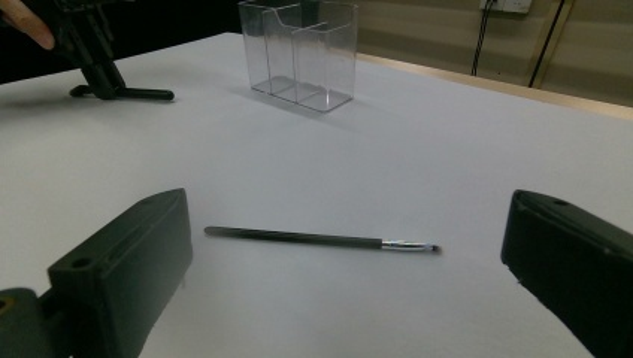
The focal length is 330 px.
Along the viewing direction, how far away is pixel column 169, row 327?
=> ~163 millimetres
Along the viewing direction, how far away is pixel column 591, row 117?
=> ~335 millimetres
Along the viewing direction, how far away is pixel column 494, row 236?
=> ~206 millimetres
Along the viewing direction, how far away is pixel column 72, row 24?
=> ~355 millimetres
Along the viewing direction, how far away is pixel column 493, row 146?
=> ~292 millimetres
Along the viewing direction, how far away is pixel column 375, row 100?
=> ~382 millimetres
